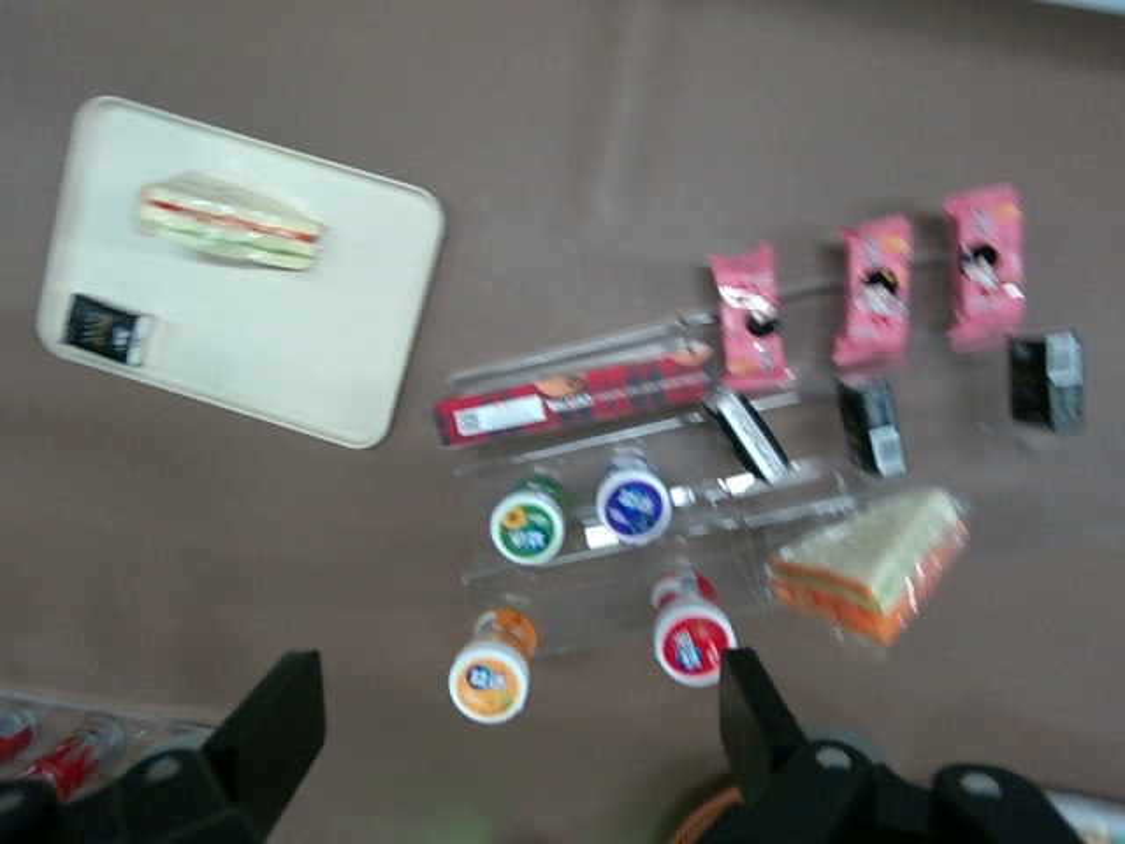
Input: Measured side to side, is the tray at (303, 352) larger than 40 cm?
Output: no
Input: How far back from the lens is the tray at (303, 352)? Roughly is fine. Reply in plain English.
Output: The estimated depth of the tray at (303, 352) from the camera is 69 cm.
